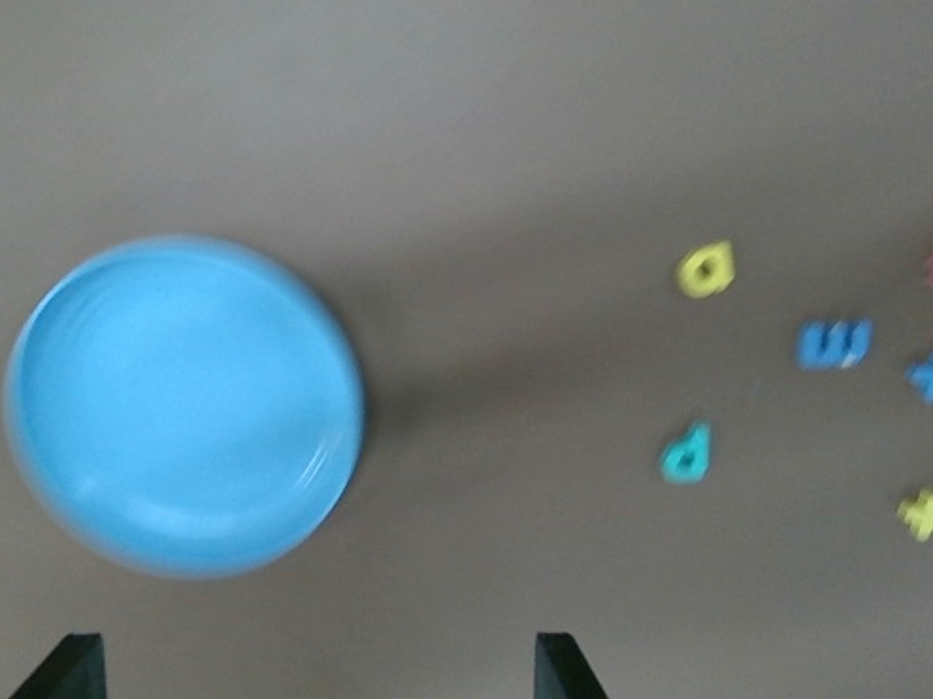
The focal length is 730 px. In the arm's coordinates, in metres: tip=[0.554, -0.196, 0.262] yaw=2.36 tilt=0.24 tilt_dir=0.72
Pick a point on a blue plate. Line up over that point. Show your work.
Blue plate: pixel (183, 383)
Going straight down, the gripper lands at: (356, 331)
Offset right in the picture ≈ -0.101 m
Offset up in the picture ≈ -0.028 m
Picture right, in the arm's axes = (cos(yaw), sin(yaw)) = (cos(2.36), sin(2.36)) = (-0.710, 0.704)
Picture up, in the arm's axes = (-sin(yaw), cos(yaw)) = (-0.704, -0.710)
Move = offset right · picture right + offset up · picture up = -0.101 · (-0.710, 0.704) + (-0.028) · (-0.704, -0.710) = (0.091, -0.051) m
Goal = tip + move = (0.554, -0.196) + (0.091, -0.051) = (0.645, -0.247) m
Distance to move = √(0.091² + (-0.051)²) = 0.104 m
Lined up before moving (within 0.02 m)? 0.104 ≥ 0.02, so no
